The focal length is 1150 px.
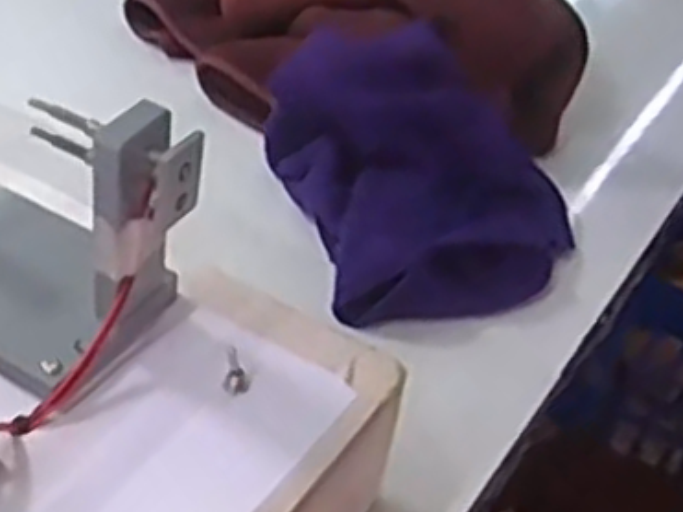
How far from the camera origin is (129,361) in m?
0.385

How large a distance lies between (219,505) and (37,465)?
5.8 cm

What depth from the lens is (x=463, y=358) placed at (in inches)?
20.07

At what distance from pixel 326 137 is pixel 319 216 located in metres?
0.040

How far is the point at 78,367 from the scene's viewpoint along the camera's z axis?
369mm

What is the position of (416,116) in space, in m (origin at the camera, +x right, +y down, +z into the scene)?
(0.034, -0.066, 0.571)

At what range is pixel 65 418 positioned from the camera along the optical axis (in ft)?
1.183

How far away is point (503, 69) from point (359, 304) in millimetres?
160

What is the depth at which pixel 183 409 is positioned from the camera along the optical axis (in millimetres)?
372

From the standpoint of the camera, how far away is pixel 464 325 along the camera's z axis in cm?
52.5

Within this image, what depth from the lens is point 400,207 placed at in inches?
21.79

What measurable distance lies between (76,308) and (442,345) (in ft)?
0.615

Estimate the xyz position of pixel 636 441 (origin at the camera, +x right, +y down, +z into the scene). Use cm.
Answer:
(30.4, 19.6, 126.5)

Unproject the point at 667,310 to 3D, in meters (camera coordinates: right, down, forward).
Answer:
(0.304, 0.053, 1.155)

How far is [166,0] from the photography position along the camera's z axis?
665 millimetres

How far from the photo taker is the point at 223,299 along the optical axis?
41.4cm
